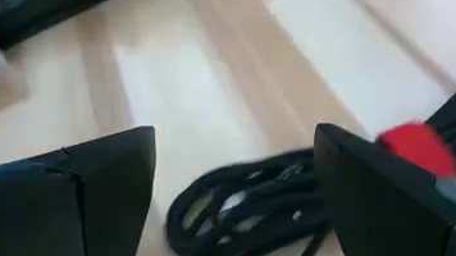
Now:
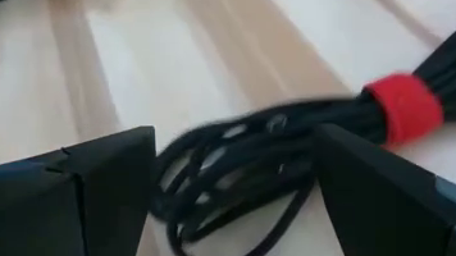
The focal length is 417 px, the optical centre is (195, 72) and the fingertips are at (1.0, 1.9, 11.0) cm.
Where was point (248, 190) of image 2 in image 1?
[267, 232]
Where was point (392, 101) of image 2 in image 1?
[404, 149]
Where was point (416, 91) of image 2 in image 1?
[428, 140]
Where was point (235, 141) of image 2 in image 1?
[254, 184]
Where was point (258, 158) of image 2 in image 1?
[276, 202]
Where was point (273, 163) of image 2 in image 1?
[291, 208]
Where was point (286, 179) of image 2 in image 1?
[304, 225]
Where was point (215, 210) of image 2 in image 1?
[236, 253]
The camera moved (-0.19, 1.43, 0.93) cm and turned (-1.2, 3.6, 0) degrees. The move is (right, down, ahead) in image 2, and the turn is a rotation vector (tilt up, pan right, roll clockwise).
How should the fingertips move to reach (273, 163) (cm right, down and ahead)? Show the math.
Same point in image 1: (291, 208)
Lens distortion: small
Corrected for the turn = (291, 208) rotated by (1.2, -3.6, 0) degrees = (263, 197)
Disparity in y = 197 - 163 = 34 px
Pixels from centre = 197 - 72 = 125 px
Depth = (focal length * move down - pixels from centre * move ahead) / disparity = (417 * 1.43 - 125 * 0.93) / 34 = (596.31 - 116.25) / 34 = 480.06 / 34 = 14.1 cm
Right of the camera = (x - centre x) * depth / focal length = (273 - 195) * 14.1 / 417 = 2.6 cm
Down from the camera = (y - centre y) * depth / focal length = (163 - 72) * 14.1 / 417 = 3.1 cm
Offset = (right, down, depth) - fingertips = (2.6, 3.1, 14.1) - (1.0, 1.9, 11.0) = (1.6, 1.2, 3.1) cm
If I closed now, would that point be between the fingertips? no
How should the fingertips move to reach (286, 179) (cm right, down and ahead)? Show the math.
Same point in image 1: (304, 225)
Lens distortion: small
Corrected for the turn = (304, 225) rotated by (1.2, -3.6, 0) degrees = (276, 213)
Disparity in y = 213 - 179 = 34 px
Pixels from centre = 213 - 72 = 141 px
Depth = (focal length * move down - pixels from centre * move ahead) / disparity = (417 * 1.43 - 141 * 0.93) / 34 = (596.31 - 131.13) / 34 = 465.18 / 34 = 13.7 cm
Right of the camera = (x - centre x) * depth / focal length = (286 - 195) * 13.7 / 417 = 3.0 cm
Down from the camera = (y - centre y) * depth / focal length = (179 - 72) * 13.7 / 417 = 3.5 cm
Offset = (right, down, depth) - fingertips = (3.0, 3.5, 13.7) - (1.0, 1.9, 11.0) = (2.0, 1.6, 2.7) cm
If I closed now, would that point be between the fingertips? no
